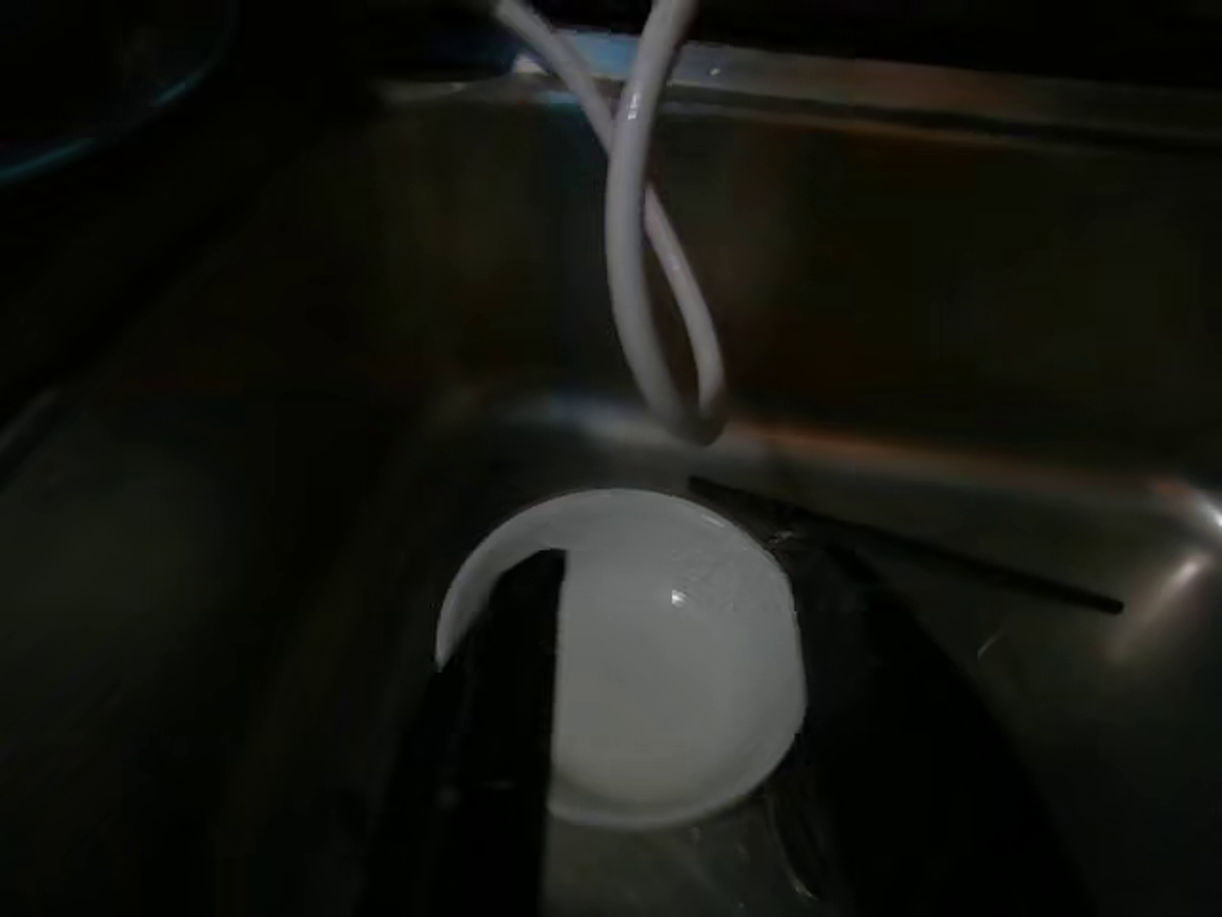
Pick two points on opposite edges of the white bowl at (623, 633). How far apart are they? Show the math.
True size ≈ 15.1 cm
Edge pixels: (529, 509), (745, 793)
Apparent size = √((745 − 529)² + (793 − 509)²) = 357 px
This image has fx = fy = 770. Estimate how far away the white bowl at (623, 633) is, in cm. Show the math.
Depth = focal length × true size ÷ apparent size = 770 × 15.1 ÷ 357 = 32.6 cm
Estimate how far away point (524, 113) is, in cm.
30.9
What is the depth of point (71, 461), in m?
0.204
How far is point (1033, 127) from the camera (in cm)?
28.3
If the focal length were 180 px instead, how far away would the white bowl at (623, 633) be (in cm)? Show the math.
Depth = focal length × true size ÷ apparent size = 180 × 15.1 ÷ 357 = 7.6 cm
